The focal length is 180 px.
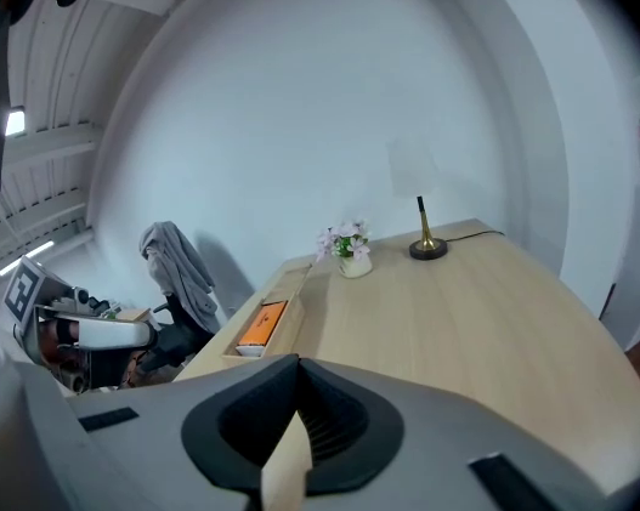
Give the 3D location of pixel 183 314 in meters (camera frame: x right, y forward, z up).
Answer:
(-0.810, 0.892, -0.355)

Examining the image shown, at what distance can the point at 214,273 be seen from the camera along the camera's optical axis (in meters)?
1.33

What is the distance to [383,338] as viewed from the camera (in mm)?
358

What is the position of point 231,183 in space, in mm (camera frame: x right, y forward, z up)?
(-522, 987, 437)

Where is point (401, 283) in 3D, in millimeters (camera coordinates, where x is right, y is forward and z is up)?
(237, 512, -79)

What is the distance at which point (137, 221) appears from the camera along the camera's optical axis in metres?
1.40

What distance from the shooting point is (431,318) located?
1.170 feet

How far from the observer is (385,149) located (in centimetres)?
73.8

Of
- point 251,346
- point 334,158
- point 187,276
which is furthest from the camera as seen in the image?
point 187,276

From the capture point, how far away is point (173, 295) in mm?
832

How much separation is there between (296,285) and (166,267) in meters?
0.80

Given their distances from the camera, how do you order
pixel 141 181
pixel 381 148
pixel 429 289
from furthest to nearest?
pixel 141 181, pixel 381 148, pixel 429 289

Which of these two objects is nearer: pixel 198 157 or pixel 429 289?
pixel 429 289

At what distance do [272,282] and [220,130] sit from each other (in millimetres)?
934

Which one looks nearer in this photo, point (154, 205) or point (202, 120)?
point (202, 120)

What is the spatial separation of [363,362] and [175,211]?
1.62 m

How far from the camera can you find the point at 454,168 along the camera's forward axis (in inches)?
26.92

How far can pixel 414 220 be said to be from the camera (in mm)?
820

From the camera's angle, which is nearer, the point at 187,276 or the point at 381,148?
the point at 381,148

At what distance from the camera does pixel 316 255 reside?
980 mm

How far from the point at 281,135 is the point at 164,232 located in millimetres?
852

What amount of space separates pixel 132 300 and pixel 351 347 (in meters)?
3.09

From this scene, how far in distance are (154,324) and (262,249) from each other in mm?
1265
